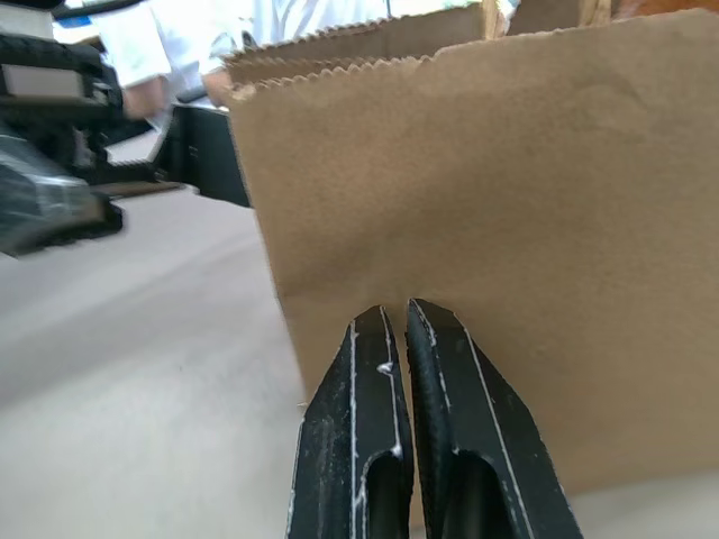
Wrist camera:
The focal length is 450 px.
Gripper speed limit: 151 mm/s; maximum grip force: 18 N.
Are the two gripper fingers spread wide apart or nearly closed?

Nearly closed

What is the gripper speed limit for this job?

The gripper speed limit is 151 mm/s.

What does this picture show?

A black two-fingered gripper points at a brown paper bag with a jagged top edge on a pale surface, with blurry black equipment at the left.

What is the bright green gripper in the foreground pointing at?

The gripper is black, not bright green, and it points at a brown paper surface.

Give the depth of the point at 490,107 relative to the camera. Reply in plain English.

Relative to the camera, the point at 490,107 sits at a depth of 8.1 cm.

